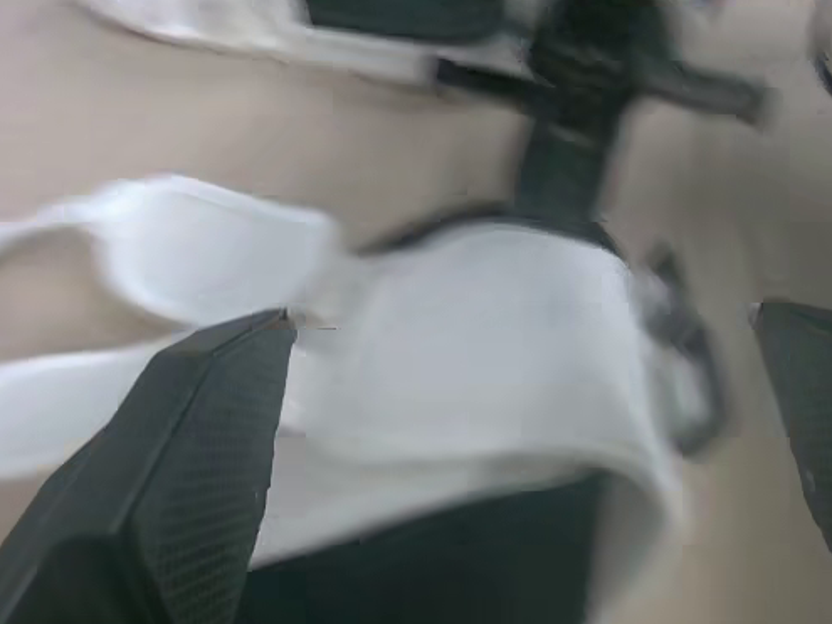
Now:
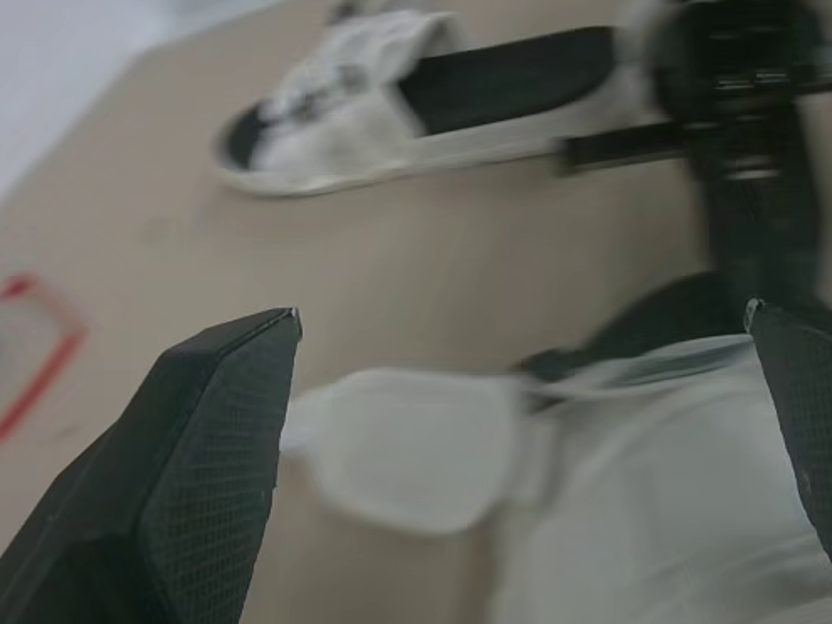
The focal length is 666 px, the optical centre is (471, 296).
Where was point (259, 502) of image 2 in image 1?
on the gripper
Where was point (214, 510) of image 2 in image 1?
on the gripper
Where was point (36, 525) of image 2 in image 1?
on the gripper
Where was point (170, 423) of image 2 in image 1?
on the gripper
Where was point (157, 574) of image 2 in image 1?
on the gripper
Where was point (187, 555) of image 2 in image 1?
on the gripper
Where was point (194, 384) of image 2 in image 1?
on the gripper
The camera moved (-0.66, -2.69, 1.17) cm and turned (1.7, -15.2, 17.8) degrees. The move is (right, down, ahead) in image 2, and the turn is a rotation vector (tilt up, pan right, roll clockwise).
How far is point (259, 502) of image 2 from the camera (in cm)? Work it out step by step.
In image 1: it moves with the camera, so can't triangulate
Depth by eye ~ 8.3 cm
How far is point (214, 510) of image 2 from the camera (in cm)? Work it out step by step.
In image 1: it moves with the camera, so can't triangulate
Depth by eye ~ 7.0 cm
